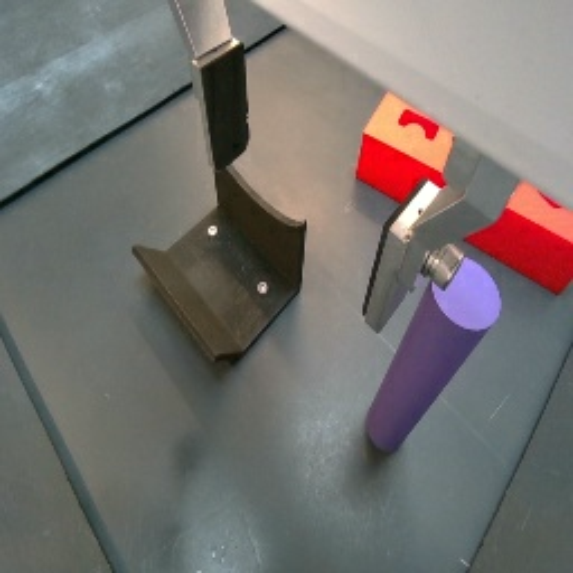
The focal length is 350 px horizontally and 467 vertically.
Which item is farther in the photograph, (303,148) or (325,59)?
(325,59)

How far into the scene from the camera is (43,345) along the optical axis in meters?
0.317

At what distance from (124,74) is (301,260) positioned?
0.317 meters

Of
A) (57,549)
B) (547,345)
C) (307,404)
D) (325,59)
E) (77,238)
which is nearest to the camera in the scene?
(57,549)

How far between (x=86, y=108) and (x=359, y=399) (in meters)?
0.408

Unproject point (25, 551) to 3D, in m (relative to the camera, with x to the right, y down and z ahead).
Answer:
(-0.160, 0.125, 0.218)

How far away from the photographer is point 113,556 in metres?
0.247

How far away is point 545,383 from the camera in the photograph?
307 mm

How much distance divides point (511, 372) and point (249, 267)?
0.827 feet

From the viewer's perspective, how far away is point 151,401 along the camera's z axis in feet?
0.972

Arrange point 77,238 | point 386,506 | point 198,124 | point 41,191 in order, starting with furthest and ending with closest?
point 198,124 → point 41,191 → point 77,238 → point 386,506

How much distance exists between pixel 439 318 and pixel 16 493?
0.920 feet

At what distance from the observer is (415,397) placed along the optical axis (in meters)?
0.212

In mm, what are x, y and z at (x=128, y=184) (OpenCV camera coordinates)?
(-177, -89, 407)

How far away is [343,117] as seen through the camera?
0.466 m

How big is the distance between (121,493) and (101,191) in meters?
0.259

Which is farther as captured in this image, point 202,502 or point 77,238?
point 77,238

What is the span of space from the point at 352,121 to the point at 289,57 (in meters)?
0.143

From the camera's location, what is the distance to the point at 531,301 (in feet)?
1.130

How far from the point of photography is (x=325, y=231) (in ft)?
1.245

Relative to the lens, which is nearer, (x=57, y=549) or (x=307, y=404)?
(x=57, y=549)

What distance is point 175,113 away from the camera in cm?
46.6

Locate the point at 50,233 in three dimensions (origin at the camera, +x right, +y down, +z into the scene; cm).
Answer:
(-24.8, -4.3, 37.4)
